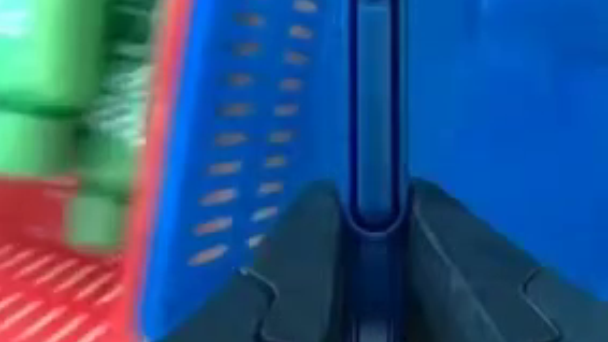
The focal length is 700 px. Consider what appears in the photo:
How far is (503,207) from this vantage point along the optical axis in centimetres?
18.7

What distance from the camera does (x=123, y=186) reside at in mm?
185

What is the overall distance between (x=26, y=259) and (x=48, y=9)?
0.266ft

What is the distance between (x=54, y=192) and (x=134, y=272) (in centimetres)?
7.8

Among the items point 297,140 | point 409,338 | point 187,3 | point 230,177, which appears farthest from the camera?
point 297,140

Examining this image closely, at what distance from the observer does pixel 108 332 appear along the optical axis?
181mm

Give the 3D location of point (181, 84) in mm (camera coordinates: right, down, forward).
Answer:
(-26, -19, 150)

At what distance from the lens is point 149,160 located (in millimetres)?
153

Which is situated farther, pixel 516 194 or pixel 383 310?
pixel 516 194

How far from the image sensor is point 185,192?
15.6 cm

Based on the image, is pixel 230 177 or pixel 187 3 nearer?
pixel 187 3

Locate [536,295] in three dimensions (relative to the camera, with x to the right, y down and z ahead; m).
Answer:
(0.023, 0.012, 0.070)

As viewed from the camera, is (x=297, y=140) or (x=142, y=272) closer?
(x=142, y=272)

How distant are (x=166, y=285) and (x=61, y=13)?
0.070 meters

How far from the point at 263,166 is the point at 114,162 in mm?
38

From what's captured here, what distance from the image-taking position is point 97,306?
0.190m

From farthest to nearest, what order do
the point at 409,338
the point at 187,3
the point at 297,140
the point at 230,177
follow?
1. the point at 297,140
2. the point at 230,177
3. the point at 187,3
4. the point at 409,338

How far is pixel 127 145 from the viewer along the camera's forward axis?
180mm

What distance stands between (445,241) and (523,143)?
11.0 cm

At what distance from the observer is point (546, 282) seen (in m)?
0.073

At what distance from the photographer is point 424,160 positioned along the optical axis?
0.192 m

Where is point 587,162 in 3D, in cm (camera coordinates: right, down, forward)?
(7.3, -0.2, 17.9)
